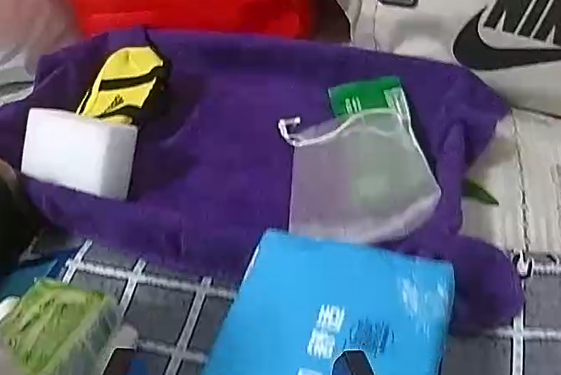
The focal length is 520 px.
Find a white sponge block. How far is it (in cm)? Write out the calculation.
Position in the image: (74, 152)
Edges: (70, 188), (86, 117)
Size in pixels = sqrt((86 - 70)^2 + (188 - 117)^2) = 73 px
Real size: about 4.6 cm
Distance from the camera = focal length * real size / size in pixels = 520 * 4.6 / 73 = 32.8 cm
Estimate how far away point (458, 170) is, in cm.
27.8
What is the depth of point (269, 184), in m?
0.333
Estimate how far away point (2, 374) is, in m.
0.207
